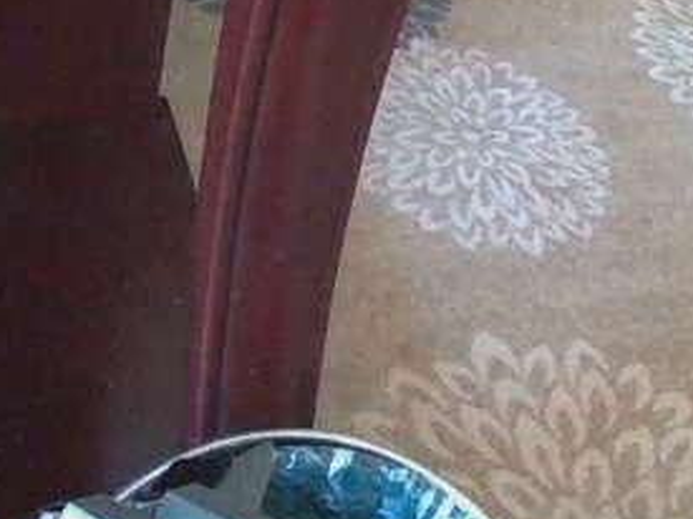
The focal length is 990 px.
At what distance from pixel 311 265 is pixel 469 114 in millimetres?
639

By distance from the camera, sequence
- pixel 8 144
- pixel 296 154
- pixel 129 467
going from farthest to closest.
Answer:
pixel 8 144 → pixel 129 467 → pixel 296 154

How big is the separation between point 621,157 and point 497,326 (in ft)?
1.093

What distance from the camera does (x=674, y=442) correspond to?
85.8 centimetres

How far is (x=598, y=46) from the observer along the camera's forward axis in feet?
4.136

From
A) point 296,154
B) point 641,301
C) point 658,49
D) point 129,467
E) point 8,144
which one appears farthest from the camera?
point 658,49

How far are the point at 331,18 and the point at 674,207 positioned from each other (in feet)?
2.554

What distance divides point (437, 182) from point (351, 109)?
57.6 cm

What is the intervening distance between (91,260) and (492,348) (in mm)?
353

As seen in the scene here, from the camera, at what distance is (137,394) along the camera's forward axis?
26.87 inches

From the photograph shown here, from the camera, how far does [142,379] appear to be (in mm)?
691

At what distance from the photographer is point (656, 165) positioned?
3.682ft

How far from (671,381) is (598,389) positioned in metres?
0.083

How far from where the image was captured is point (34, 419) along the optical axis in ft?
2.144

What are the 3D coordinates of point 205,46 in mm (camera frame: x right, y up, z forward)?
(-146, 226, 1059)

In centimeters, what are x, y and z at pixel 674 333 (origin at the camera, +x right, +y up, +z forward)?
(32.4, -7.3, 94.7)

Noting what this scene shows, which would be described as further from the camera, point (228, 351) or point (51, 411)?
point (51, 411)

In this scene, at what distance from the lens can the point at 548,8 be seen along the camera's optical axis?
1.294 m

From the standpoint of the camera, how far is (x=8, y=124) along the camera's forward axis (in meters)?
0.814

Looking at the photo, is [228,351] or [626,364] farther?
[626,364]

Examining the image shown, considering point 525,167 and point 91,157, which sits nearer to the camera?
point 91,157

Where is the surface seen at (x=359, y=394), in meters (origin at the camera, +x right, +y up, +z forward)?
(0.012, -0.110, 0.820)

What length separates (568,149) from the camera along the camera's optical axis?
1.100m
